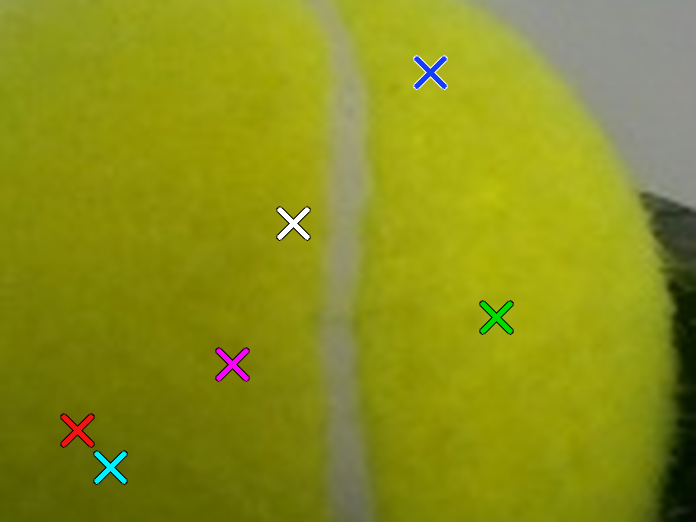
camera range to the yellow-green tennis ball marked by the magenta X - 6.1 cm.
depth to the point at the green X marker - 6.7 cm.
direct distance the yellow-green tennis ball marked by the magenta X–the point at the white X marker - 0.9 cm.
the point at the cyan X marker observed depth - 6.1 cm.
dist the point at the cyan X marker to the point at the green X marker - 2.6 cm.
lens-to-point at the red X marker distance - 6.1 cm.
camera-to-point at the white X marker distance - 6.3 cm.
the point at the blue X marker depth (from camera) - 7.2 cm.
